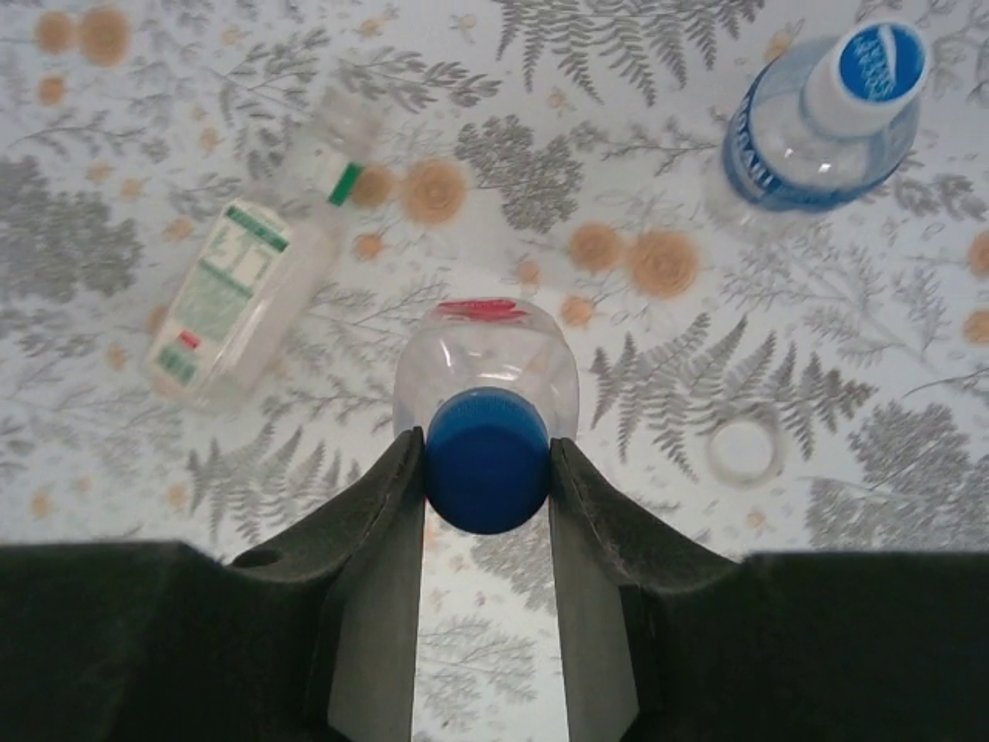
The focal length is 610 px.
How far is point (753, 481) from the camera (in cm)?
35.5
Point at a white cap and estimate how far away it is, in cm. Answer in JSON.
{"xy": [744, 449], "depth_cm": 35.5}
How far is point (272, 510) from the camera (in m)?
0.415
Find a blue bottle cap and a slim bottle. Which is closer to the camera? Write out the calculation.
Blue bottle cap: at (486, 464), depth ~ 11.9 cm
Slim bottle: at (232, 296), depth ~ 34.3 cm
Depths: 11.9 < 34.3
Closer: blue bottle cap
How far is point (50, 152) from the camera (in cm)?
42.9
